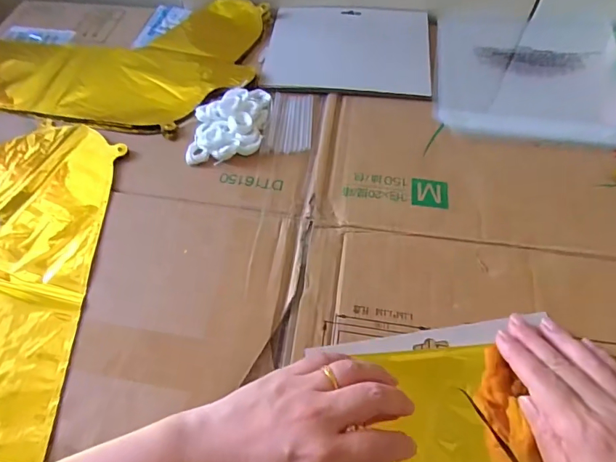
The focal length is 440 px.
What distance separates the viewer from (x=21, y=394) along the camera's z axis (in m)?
0.327

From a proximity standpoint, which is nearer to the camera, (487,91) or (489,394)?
(489,394)

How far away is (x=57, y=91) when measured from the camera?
51.9 cm

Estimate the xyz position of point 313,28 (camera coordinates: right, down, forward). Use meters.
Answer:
(0.006, -0.267, 0.586)

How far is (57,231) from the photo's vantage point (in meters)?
0.401

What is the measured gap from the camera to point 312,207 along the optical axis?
0.422 meters

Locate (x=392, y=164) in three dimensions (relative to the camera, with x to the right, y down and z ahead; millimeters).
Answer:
(84, -67, 453)

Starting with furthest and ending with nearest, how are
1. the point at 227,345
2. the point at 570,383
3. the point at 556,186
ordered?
the point at 556,186, the point at 227,345, the point at 570,383

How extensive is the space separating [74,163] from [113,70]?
158 millimetres

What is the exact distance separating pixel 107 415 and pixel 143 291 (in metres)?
0.102

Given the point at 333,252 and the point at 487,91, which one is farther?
the point at 487,91

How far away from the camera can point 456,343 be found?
35.5cm

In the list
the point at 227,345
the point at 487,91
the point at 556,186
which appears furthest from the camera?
the point at 487,91

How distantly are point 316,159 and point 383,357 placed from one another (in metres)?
0.215

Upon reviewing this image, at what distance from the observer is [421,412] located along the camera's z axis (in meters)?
0.319

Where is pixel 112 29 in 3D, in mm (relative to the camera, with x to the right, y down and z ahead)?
(-276, -284, 606)

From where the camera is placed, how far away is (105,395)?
0.327 metres

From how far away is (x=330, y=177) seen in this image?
0.444 m

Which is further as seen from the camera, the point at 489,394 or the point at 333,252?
the point at 333,252

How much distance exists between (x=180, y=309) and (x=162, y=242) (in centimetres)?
7.1

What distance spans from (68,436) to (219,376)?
11.6 centimetres

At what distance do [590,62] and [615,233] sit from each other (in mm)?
248

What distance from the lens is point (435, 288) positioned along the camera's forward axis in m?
0.379
